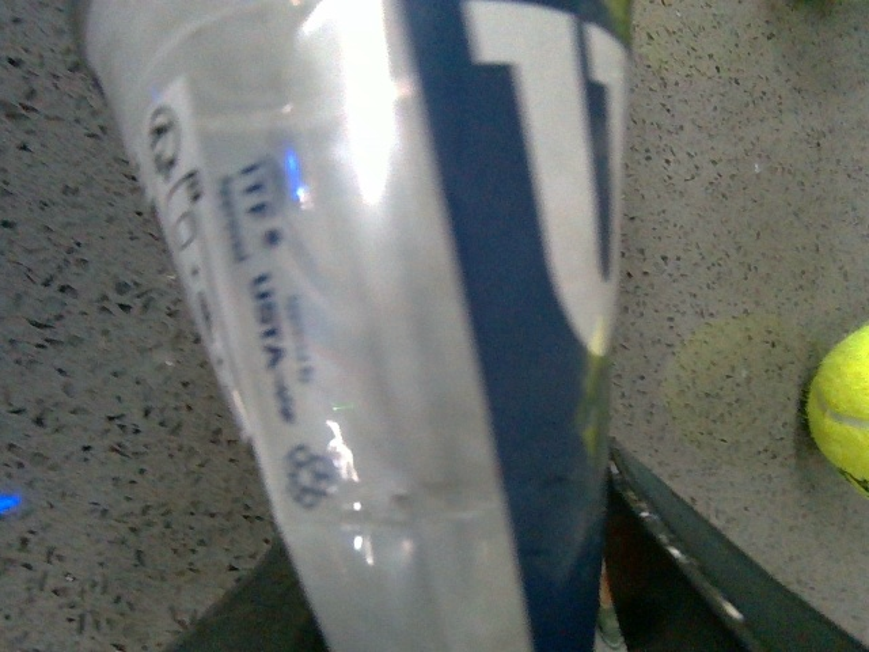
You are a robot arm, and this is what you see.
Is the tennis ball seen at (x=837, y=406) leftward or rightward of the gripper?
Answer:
Right
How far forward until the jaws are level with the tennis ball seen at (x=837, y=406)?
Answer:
0.069 meters
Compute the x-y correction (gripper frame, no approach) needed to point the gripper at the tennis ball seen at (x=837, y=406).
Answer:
Right by 0.128 meters, down by 0.043 meters
